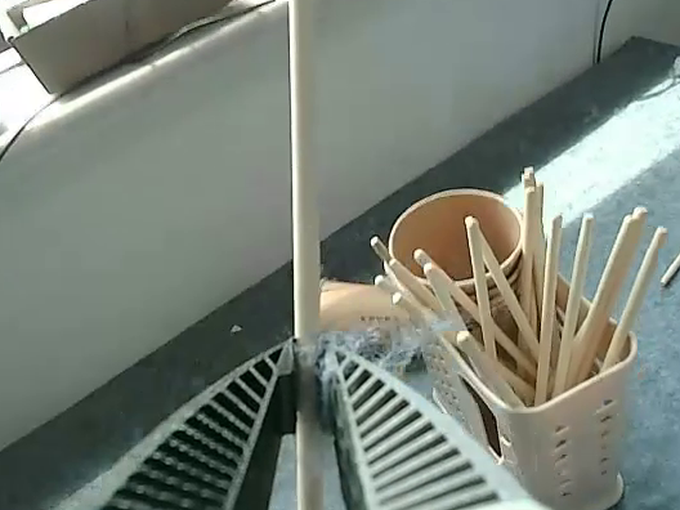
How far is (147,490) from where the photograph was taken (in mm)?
86

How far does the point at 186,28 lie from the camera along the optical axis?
462 millimetres

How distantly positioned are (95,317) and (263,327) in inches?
6.08

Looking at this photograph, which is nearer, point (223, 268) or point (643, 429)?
point (643, 429)

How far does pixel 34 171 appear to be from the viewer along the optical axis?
440 mm

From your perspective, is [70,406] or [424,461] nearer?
[424,461]

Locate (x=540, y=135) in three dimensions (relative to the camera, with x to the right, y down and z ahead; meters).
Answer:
(0.228, -0.135, 0.672)

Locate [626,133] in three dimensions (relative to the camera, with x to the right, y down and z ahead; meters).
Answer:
(0.307, -0.130, 0.634)

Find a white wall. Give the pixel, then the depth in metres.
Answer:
(137,179), 0.492 metres

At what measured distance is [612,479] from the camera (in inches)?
13.94

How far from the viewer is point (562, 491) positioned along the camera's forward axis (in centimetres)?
33.7

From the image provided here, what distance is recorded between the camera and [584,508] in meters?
0.36

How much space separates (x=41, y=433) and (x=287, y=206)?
317 millimetres

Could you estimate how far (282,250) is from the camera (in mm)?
622

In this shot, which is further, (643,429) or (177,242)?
(177,242)

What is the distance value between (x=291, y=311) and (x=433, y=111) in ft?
0.89

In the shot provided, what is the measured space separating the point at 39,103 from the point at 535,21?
1.722 feet

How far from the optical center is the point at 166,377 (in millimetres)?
545
